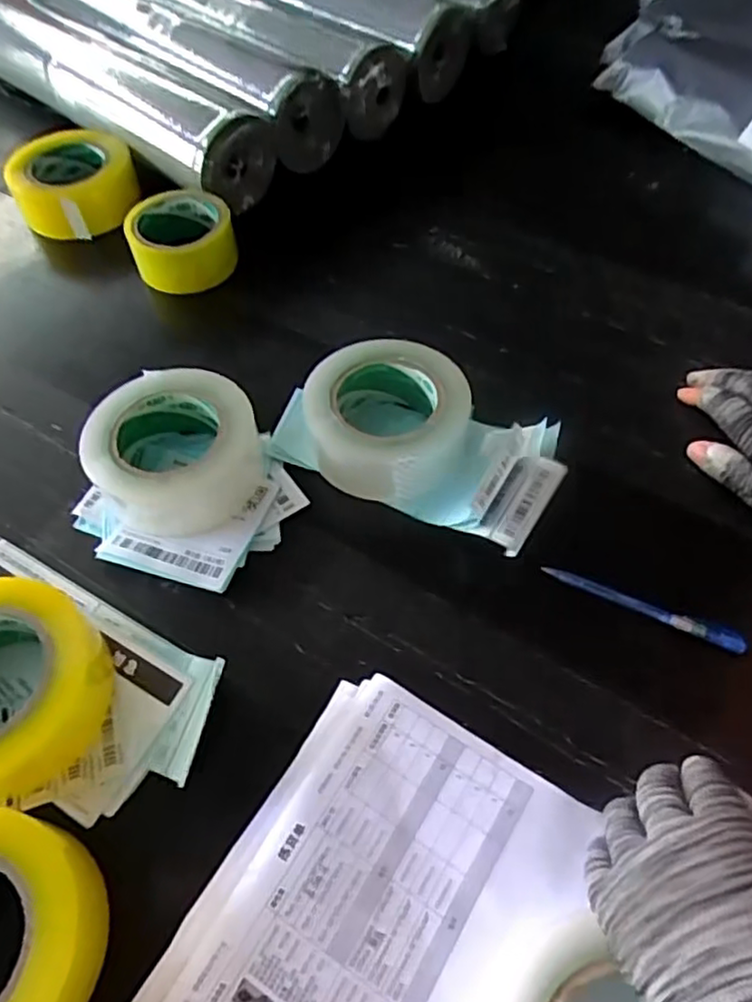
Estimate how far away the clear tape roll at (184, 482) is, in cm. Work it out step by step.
Edges: (77, 454), (264, 454)
Real span across the line of sight ≈ 14.1 cm
Span in pixels = 264 − 77 = 187 px
Focal length ≈ 680 px
Depth = focal length × real span / span in pixels = 680 × 14.1 / 187 = 51.3 cm
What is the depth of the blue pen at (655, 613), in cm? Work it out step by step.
Edges: (549, 567), (747, 649)
Real span across the line of sight ≈ 14.5 cm
Span in pixels = √((747 − 549)² + (649 − 567)²) = 214 px
Depth = focal length × real span / span in pixels = 680 × 14.5 / 214 = 46.1 cm
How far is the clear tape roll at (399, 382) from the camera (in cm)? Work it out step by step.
Edges: (302, 409), (472, 409)
Real span across the line of sight ≈ 13.1 cm
Span in pixels = 472 − 302 = 170 px
Depth = focal length × real span / span in pixels = 680 × 13.1 / 170 = 52.4 cm
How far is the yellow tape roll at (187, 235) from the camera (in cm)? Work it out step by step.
Edges: (126, 241), (236, 241)
Real span across the line of sight ≈ 10.7 cm
Span in pixels = 236 − 126 = 110 px
Depth = focal length × real span / span in pixels = 680 × 10.7 / 110 = 66.1 cm
